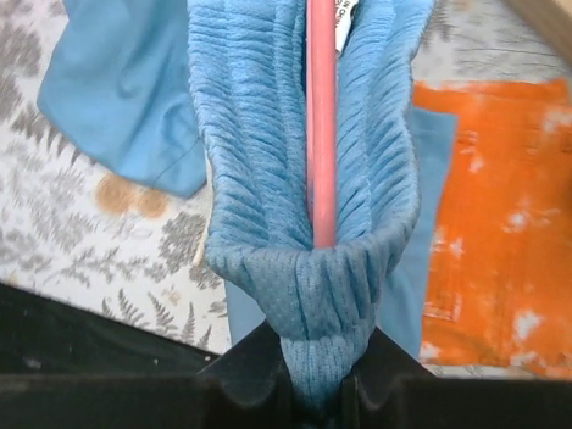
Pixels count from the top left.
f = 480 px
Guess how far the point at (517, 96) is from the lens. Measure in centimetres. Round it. Depth: 37 centimetres.
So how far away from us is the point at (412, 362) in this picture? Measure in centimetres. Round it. It's about 8 centimetres away.
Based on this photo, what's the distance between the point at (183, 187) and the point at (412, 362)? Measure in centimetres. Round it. Roughly 39 centimetres in a straight line.
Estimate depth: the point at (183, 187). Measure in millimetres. That's 450 millimetres.
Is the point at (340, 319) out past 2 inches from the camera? Yes
